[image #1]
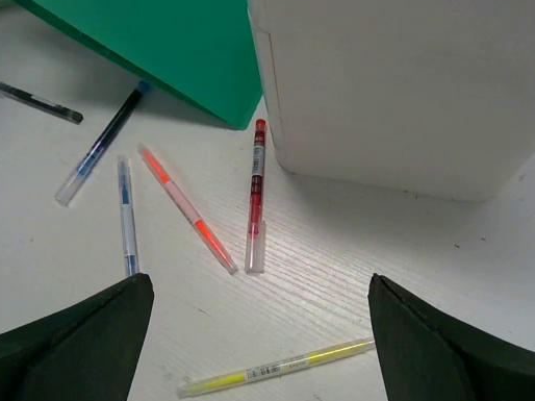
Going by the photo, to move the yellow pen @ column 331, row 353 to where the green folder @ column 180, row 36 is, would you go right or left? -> left
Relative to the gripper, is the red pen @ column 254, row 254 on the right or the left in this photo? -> left
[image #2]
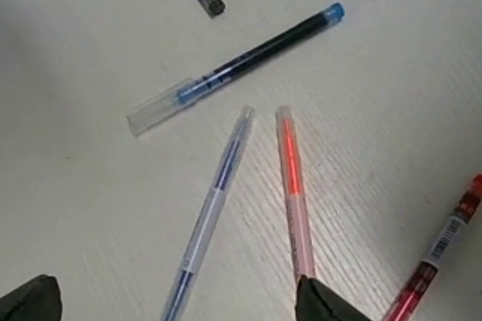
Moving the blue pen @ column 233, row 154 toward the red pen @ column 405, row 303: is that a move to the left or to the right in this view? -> right
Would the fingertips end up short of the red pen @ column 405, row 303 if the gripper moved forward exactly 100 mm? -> no
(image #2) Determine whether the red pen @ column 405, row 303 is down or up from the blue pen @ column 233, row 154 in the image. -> down
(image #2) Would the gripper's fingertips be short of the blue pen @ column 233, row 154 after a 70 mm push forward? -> yes
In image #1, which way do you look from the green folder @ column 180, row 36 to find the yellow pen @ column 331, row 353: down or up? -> down
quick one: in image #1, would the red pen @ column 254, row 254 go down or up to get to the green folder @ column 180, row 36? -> up
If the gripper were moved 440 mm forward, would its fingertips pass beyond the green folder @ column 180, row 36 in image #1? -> yes
